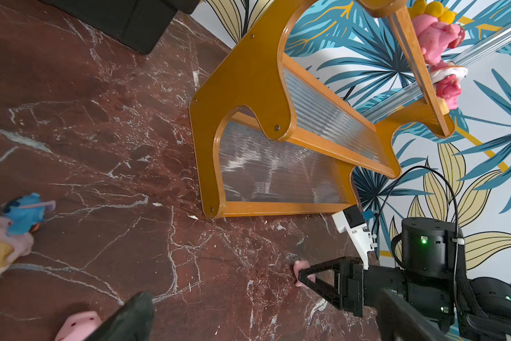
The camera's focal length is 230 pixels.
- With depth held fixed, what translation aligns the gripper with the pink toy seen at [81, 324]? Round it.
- left: 14 centimeters; down: 9 centimeters
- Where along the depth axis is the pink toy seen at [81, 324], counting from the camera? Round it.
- roughly 18 centimeters
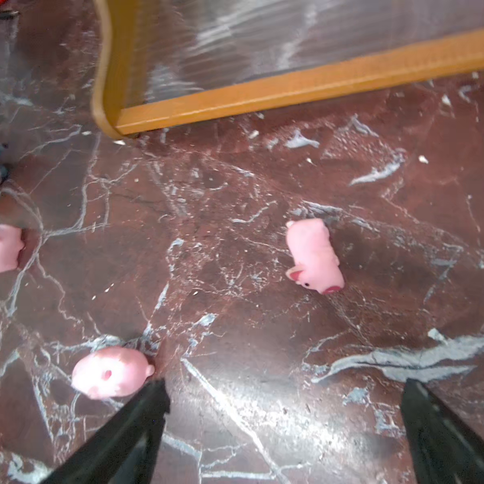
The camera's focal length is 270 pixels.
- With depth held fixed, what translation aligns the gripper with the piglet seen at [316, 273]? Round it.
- right: 2 centimeters; up: 0 centimeters
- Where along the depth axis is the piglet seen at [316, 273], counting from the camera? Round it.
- roughly 15 centimeters
